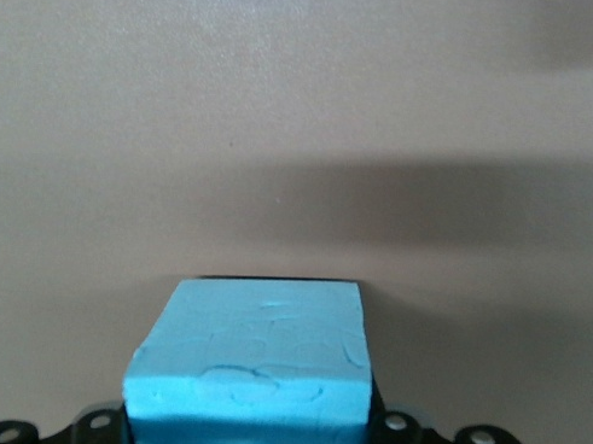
<question>In terms of depth, which comes first from the camera: the surface at column 76, row 286 or the surface at column 232, row 77? Answer in a sentence.</question>
<answer>The closer one is the surface at column 232, row 77.</answer>
<question>How far is it from the surface at column 232, row 77 over to the surface at column 76, row 286? A rough figure will do. Answer in a sentence.</question>
<answer>It comes to 11 cm.</answer>
<question>Is the surface at column 261, row 18 at less than 10 cm from the camera? (yes/no)</question>
<answer>No</answer>
<question>Measure how far the surface at column 7, row 104 and the surface at column 261, row 18 are from each other. A rough figure will do. Tell me briefly.</question>
<answer>Around 11 cm.</answer>
<question>Would the surface at column 240, row 405 be more than 20 cm from the camera in this shot? (yes/no)</question>
<answer>No</answer>
